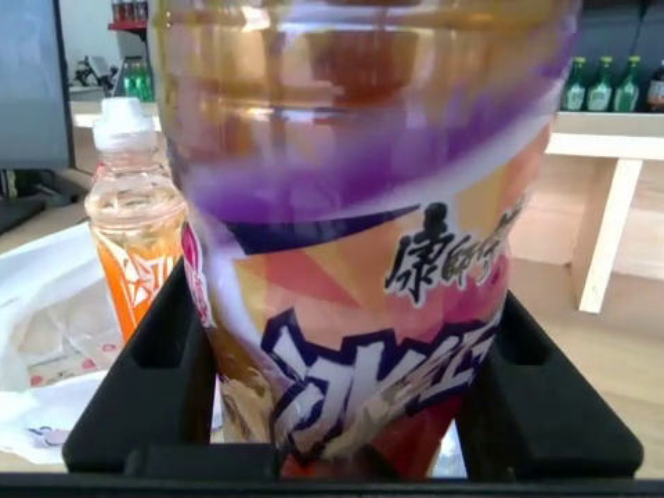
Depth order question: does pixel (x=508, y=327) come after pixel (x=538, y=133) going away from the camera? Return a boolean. true
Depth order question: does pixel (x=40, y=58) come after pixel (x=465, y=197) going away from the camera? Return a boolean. true
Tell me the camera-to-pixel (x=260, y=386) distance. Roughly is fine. roughly 8 cm
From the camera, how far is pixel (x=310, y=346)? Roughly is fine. roughly 7 cm
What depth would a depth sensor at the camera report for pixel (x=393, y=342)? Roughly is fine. roughly 7 cm
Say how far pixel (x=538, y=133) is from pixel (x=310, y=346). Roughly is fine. roughly 5 cm
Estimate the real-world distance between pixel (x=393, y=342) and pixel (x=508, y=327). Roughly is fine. roughly 4 cm
